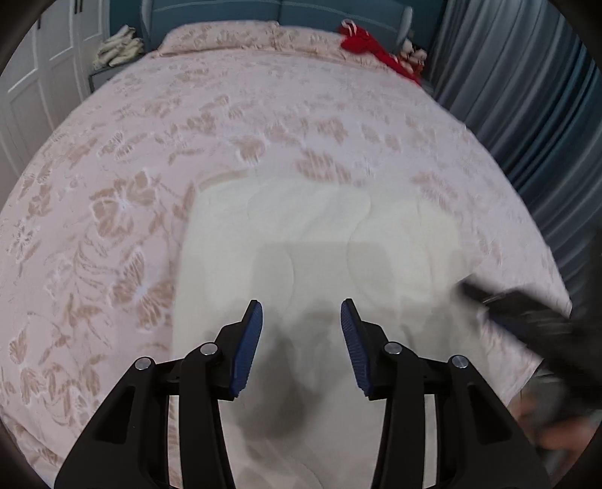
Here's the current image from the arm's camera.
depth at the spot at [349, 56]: 0.999 meters
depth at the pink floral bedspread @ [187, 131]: 0.399 meters
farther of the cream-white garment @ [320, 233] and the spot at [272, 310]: The cream-white garment @ [320, 233]
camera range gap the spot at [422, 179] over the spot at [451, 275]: 0.132 meters
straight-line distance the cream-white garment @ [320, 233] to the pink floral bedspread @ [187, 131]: 0.351 meters
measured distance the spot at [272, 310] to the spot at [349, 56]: 1.422 meters
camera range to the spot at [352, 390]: 0.208 meters
